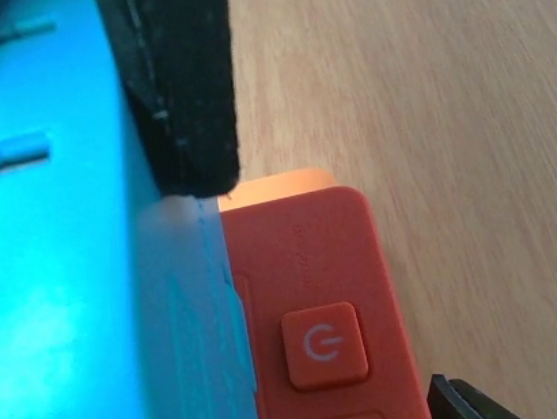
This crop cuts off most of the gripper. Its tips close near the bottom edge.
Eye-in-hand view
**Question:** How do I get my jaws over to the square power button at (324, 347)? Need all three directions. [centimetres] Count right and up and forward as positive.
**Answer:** 1.2, 2.0, -0.7

